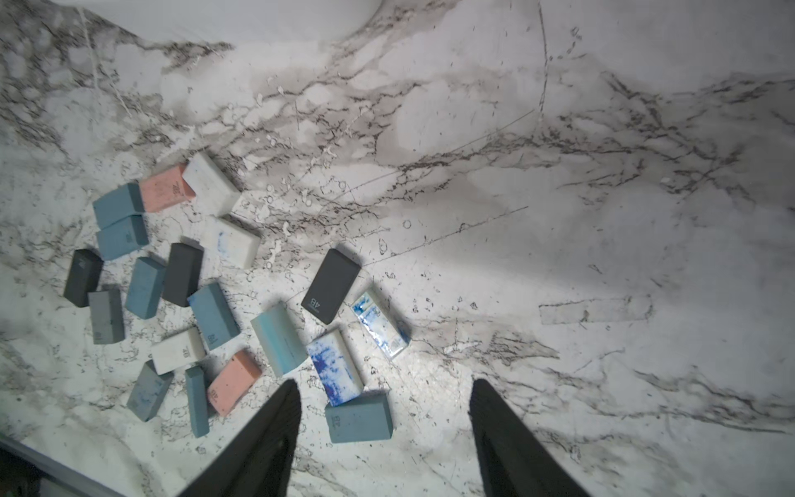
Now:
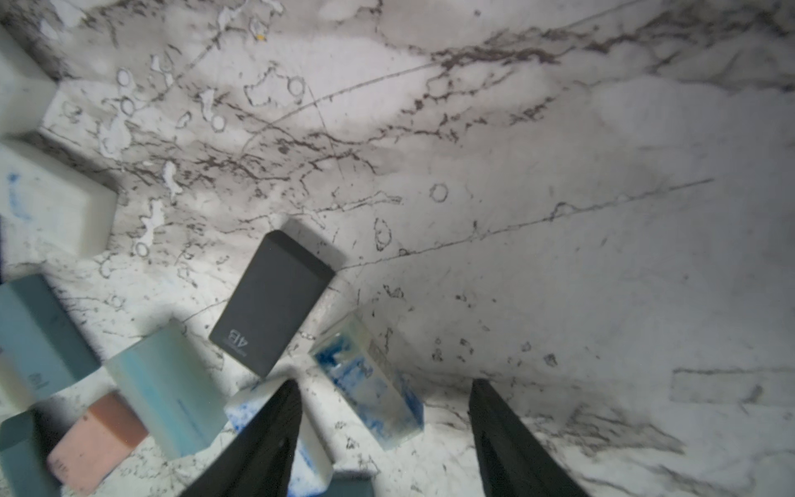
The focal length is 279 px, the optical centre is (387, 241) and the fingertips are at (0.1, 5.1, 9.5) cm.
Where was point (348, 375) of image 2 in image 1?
[368, 316]
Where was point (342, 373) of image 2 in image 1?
[365, 315]
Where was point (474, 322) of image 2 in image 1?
[431, 288]
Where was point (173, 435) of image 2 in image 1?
[280, 361]
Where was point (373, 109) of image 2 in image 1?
[375, 190]
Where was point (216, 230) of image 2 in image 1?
[305, 251]
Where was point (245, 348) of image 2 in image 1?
[318, 308]
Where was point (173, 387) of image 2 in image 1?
[282, 333]
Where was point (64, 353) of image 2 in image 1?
[226, 323]
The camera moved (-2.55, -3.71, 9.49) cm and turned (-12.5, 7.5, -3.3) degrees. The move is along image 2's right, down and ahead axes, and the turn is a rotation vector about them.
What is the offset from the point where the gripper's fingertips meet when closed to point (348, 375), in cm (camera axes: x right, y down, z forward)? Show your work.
Same point in image 1: (368, 316)
Lens distortion: small
Without the rotation = (368, 316) rotated by (12.5, -7.5, 3.3) degrees = (329, 252)
Disparity in y = 252 − 375 = -123 px
Pixels from centre = 252 − 241 = 11 px
Depth = (focal length × move down − pixels from centre × move ahead) / disparity = (279 × (-3.71) − 11 × 9.49) / (-123) = (-1035.09 − 104.39) / (-123) = -1139.48 / (-123) = 9.3 cm
Right of the camera ≈ -1.3 cm
Down from the camera ≈ 4.2 cm
From the fingertips = (right, down, depth) − fingertips = (-1.3, 4.2, 9.3) − (0.1, 5.1, 9.5) = (-1.4, -0.9, -0.2) cm
If I closed now, would that point be between the fingertips? yes
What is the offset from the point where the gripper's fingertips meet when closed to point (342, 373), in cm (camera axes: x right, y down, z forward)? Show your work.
Same point in image 1: (365, 315)
Lens distortion: small
Without the rotation = (365, 315) rotated by (12.5, -7.5, 3.3) degrees = (326, 251)
Disparity in y = 251 − 373 = -122 px
Pixels from centre = 251 − 241 = 10 px
Depth = (focal length × move down − pixels from centre × move ahead) / disparity = (279 × (-3.71) − 10 × 9.49) / (-122) = (-1035.09 − 94.9) / (-122) = -1129.99 / (-122) = 9.3 cm
Right of the camera ≈ -1.5 cm
Down from the camera ≈ 4.1 cm
From the fingertips = (right, down, depth) − fingertips = (-1.5, 4.1, 9.3) − (0.1, 5.1, 9.5) = (-1.6, -1.0, -0.2) cm
If I closed now, would that point be between the fingertips? yes
